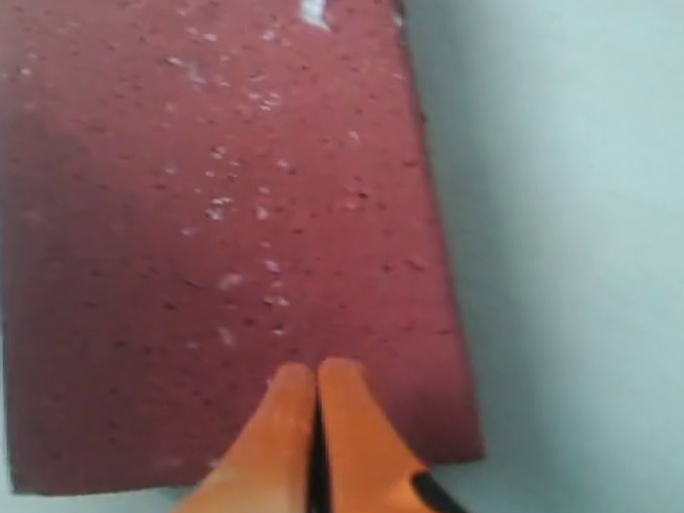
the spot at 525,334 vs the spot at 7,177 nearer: The spot at 7,177
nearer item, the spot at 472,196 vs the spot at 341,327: The spot at 341,327
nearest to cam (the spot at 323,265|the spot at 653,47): The spot at 323,265
